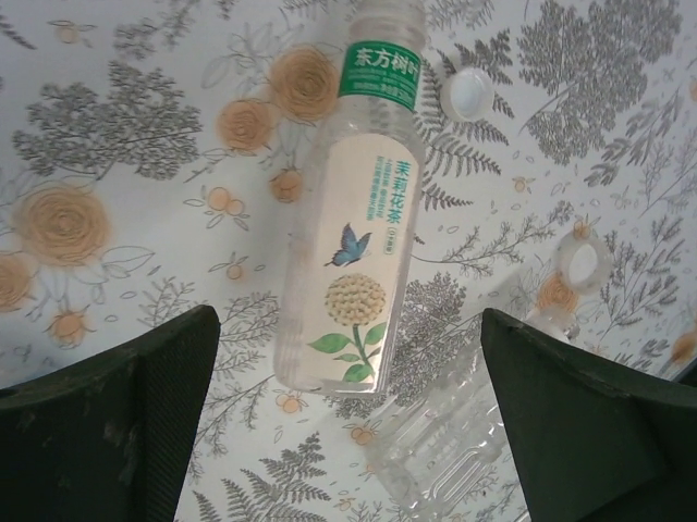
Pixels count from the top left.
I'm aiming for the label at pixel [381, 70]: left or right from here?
right
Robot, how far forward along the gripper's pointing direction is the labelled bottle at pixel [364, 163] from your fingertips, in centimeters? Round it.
8 cm
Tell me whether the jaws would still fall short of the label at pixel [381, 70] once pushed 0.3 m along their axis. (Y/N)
N
